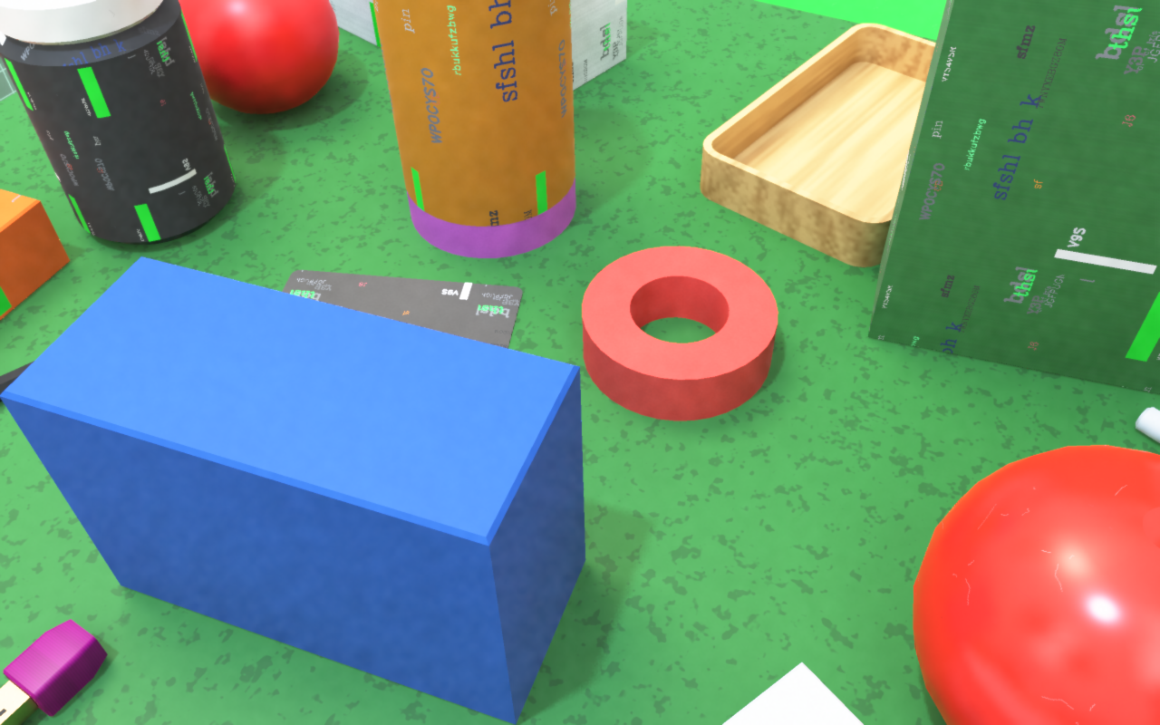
**Camera-to-plug at <50, 672> range, in cm?**
25.0 cm

**Camera-to-tray at <826, 145> range, in cm?**
41.7 cm

**Camera-to-block at <321, 476> range, in cm?**
20.5 cm

**Camera-to-pixel <493, 3> range, in cm?**
30.6 cm

**Camera-to-pixel <516, 500> range, in cm?**
20.4 cm

**Camera-to-pixel <900, 703> range, in cm?**
25.3 cm

**What's the distance to pixel <478, 722> from the camera position, in cm?**
25.2 cm

